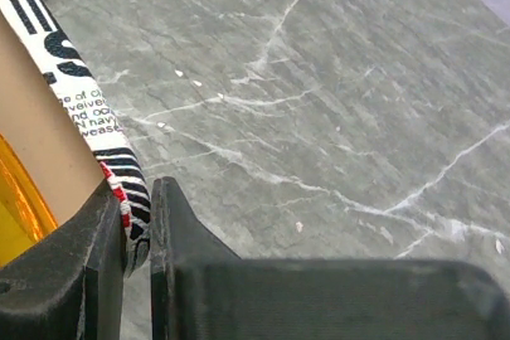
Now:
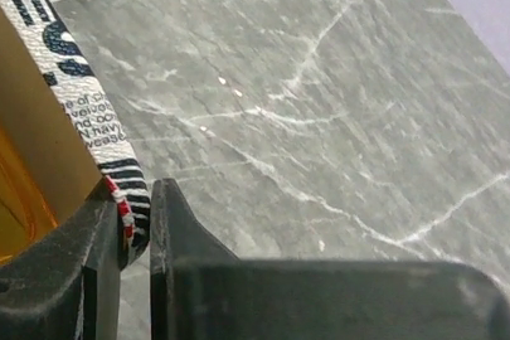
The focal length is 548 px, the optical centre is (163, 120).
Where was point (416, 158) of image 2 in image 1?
[401, 121]
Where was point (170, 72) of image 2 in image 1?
[122, 73]
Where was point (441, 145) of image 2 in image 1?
[429, 104]
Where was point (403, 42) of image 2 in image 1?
[380, 4]
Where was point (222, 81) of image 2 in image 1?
[179, 73]
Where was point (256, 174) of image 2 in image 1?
[221, 163]
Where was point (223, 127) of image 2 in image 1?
[182, 120]
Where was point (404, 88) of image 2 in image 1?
[384, 52]
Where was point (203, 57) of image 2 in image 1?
[157, 52]
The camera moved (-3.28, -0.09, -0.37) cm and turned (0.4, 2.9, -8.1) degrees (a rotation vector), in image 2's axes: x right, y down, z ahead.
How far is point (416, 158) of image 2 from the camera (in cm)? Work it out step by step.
Same point in image 1: (401, 121)
Lens distortion: small
Without the rotation = (401, 121) rotated by (-0.4, -2.9, 8.1) degrees = (366, 156)
Shift in x = 366 - 416 = -50 px
Pixels from centre = 366 - 163 = 203 px
Depth = (focal length * move right - pixels from centre * move ahead) / shift = (548 * (-3.28) - 203 * (-0.37)) / (-50) = (-1797.44 - (-75.11)) / (-50) = -1722.33 / (-50) = 34.4 cm
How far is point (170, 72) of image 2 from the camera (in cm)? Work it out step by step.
Same point in image 1: (122, 73)
Lens distortion: small
Without the rotation = (122, 73) rotated by (-0.4, -2.9, 8.1) degrees = (101, 69)
Shift in x = 101 - 170 = -69 px
Pixels from centre = 101 - 163 = -62 px
Depth = (focal length * move right - pixels from centre * move ahead) / shift = (548 * (-3.28) - (-62) * (-0.37)) / (-69) = (-1797.44 - 22.94) / (-69) = -1820.38 / (-69) = 26.4 cm
